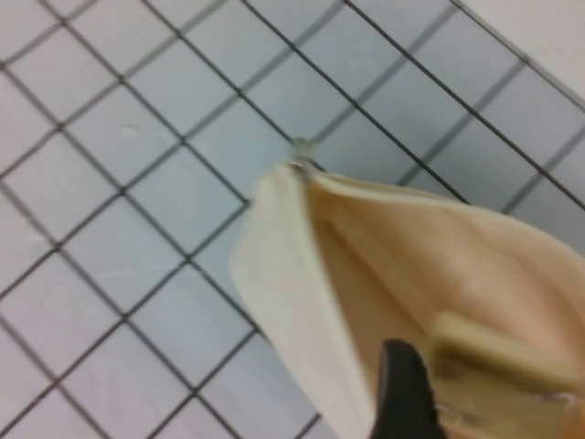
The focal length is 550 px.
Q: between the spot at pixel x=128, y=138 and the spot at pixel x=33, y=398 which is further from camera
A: spot at pixel x=128, y=138
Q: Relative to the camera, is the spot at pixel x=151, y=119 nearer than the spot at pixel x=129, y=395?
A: No
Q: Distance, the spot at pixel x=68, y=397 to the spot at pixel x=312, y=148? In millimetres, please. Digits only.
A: 188
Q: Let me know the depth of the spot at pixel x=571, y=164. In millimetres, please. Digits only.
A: 325
